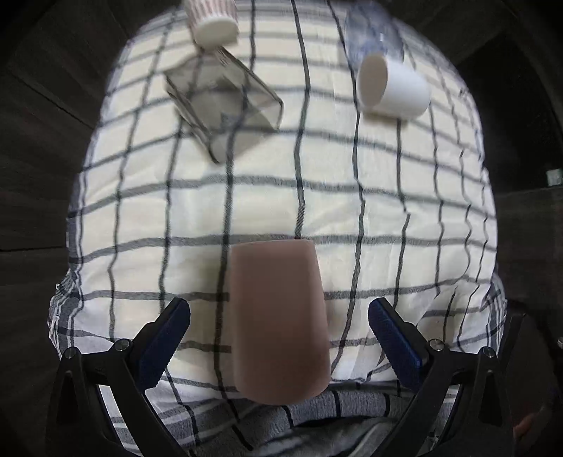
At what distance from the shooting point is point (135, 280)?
0.573 ft

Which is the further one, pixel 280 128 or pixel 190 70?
pixel 280 128

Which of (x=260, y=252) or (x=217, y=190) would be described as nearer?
(x=260, y=252)

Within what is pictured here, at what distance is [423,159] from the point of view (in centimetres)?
20.3

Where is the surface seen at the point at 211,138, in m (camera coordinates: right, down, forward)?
(-0.047, -0.070, 0.134)

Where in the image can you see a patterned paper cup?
[213, 21]

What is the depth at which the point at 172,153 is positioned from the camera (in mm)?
176

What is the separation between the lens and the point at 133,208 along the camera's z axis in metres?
0.173

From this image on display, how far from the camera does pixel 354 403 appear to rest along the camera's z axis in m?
0.205

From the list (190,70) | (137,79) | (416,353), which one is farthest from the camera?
(137,79)

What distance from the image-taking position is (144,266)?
0.576ft

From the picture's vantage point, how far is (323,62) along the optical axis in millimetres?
190

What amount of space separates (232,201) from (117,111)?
0.190 metres

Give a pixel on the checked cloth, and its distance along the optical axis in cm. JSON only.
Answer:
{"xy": [387, 210], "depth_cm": 19.8}

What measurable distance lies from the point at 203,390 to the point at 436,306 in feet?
0.951

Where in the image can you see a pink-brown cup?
[279, 320]

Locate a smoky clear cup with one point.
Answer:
(225, 102)

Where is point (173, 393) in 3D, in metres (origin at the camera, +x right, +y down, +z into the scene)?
(-0.120, 0.177, 0.178)

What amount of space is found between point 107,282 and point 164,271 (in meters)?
0.077

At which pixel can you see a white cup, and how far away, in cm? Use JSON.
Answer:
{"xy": [392, 86], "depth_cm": 13.8}

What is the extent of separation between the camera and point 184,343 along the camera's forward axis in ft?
0.587

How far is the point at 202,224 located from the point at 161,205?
0.147 ft
